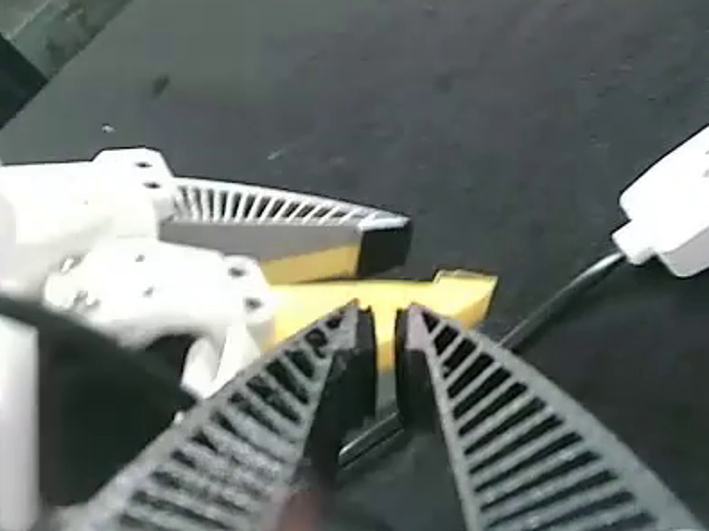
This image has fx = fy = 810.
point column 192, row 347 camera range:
161 mm
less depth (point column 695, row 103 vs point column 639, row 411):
point column 639, row 411
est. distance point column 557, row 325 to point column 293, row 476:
154 mm
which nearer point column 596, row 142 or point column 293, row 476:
point column 293, row 476
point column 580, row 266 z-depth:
240 mm
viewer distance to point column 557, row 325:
234 mm
